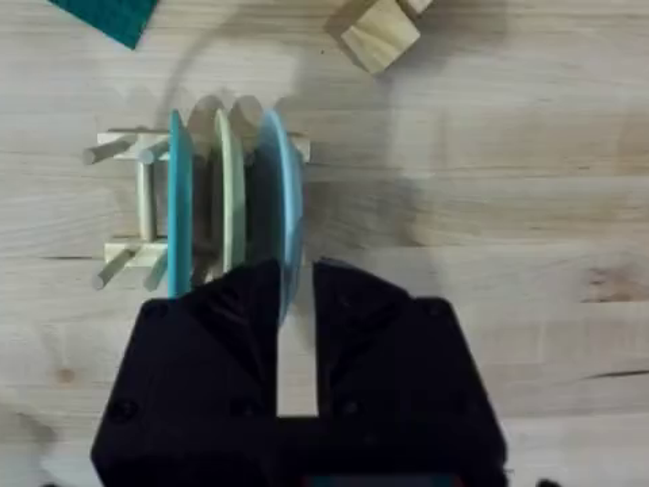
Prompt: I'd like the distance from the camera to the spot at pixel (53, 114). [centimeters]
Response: Approximately 29.1 centimeters.

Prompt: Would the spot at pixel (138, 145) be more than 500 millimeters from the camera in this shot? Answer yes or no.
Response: No

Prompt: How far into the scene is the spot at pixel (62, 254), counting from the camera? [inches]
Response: That's 12.3 inches.

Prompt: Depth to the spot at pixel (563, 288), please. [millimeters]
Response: I'd say 361 millimeters.

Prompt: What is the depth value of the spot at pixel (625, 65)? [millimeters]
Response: Its depth is about 327 millimeters.

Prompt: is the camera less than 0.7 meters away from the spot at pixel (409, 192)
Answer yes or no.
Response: Yes

